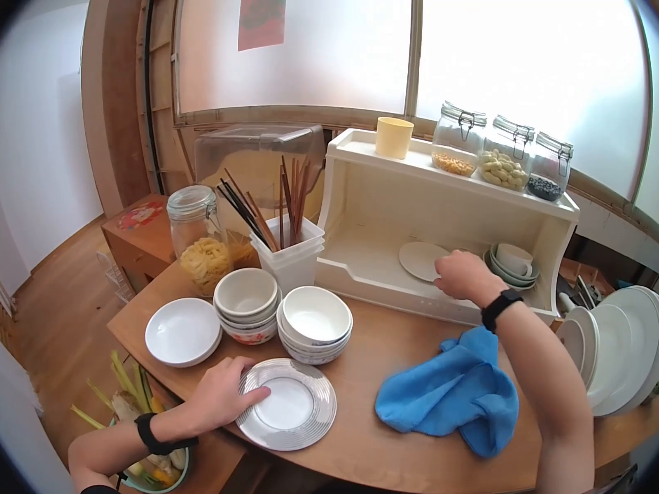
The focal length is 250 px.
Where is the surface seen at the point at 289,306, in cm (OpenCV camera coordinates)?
(-6.9, 10.1, 42.2)

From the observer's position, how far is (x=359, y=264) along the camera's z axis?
0.56 metres

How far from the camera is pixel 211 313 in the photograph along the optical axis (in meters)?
0.41

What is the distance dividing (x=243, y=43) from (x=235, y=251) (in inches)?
25.45

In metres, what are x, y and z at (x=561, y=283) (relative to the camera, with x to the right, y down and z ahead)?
(0.675, 0.108, 0.496)

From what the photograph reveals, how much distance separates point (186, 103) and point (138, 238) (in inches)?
22.38

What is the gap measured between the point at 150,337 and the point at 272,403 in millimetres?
237

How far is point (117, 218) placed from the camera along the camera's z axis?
2.919ft

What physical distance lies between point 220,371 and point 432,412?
1.005 ft

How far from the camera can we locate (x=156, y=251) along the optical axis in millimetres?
740

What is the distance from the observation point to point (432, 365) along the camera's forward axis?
32.5cm

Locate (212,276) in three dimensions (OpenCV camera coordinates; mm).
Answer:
(-228, 58, 456)

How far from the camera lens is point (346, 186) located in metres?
0.65

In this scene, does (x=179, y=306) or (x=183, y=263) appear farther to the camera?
(x=183, y=263)

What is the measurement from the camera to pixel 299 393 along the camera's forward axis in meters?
0.33

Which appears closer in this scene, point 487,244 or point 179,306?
point 179,306

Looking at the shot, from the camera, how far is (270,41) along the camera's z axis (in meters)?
0.54

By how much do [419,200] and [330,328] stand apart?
0.41 m

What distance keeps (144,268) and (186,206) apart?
671 mm

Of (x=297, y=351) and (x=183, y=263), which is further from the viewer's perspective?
(x=183, y=263)

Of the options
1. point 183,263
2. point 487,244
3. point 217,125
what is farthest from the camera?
point 217,125

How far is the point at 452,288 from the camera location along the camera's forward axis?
0.36m

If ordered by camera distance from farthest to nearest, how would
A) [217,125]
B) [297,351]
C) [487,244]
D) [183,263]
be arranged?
[217,125]
[487,244]
[183,263]
[297,351]
